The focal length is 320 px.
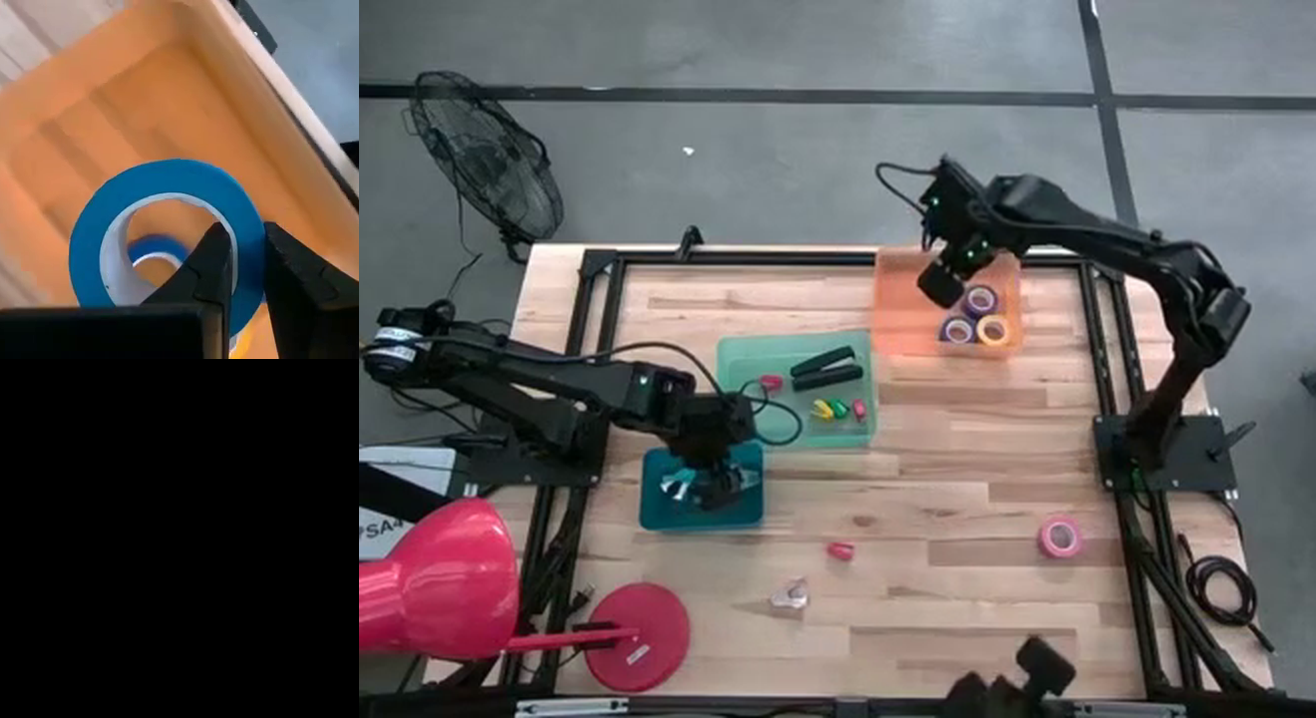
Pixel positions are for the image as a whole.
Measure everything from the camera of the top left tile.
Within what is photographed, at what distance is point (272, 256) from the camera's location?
8.2cm

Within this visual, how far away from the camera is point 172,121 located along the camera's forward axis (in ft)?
0.866

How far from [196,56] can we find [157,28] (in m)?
0.039

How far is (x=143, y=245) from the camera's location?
0.791ft

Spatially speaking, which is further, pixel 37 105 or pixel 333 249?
pixel 333 249

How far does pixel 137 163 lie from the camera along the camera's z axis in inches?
10.34

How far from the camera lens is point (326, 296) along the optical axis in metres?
0.057

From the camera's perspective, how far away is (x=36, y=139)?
0.256 metres

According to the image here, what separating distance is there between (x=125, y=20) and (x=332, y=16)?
1273mm

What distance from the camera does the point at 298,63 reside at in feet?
3.847

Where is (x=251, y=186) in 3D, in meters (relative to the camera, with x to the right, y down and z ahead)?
(0.061, 0.006, 0.270)

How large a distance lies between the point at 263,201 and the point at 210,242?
194mm

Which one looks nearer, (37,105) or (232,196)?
(232,196)

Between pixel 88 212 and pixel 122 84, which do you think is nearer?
pixel 88 212

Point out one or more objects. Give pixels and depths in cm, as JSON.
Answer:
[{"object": "blue tape roll", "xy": [155, 242], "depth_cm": 24.2}]

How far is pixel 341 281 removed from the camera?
0.063 meters

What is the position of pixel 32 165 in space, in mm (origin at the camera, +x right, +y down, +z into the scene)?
(-110, -11, 256)

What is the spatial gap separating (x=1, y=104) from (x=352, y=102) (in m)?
1.285
